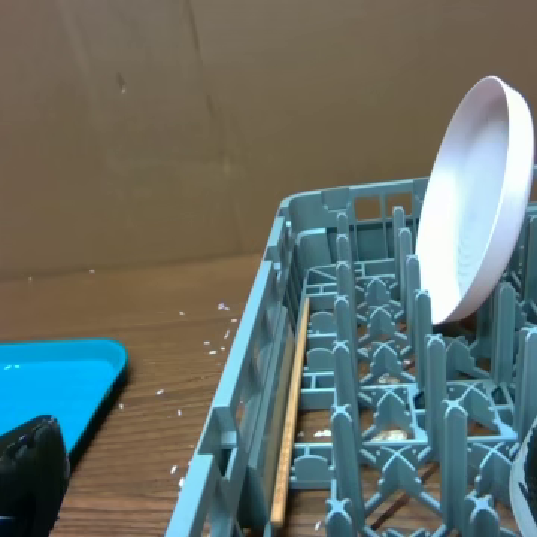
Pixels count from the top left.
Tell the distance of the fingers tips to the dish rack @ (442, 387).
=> 20.3 cm
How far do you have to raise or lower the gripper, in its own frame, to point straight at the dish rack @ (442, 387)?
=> down: 10.6 cm
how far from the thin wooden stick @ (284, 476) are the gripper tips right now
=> 20.5 cm
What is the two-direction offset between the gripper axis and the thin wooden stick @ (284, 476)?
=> left: 0.6 cm, down: 15.6 cm
